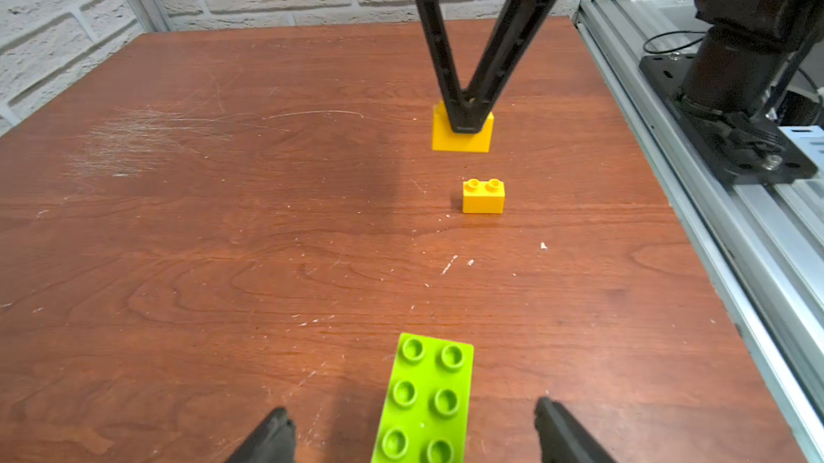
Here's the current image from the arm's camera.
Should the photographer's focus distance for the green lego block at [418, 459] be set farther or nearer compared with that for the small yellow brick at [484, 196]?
Nearer.
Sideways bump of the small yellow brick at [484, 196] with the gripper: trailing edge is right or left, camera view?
Left.
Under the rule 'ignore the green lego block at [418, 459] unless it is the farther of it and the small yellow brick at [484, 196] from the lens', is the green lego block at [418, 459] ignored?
Yes.
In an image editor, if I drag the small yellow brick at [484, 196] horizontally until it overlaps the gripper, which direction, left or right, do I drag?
Left.
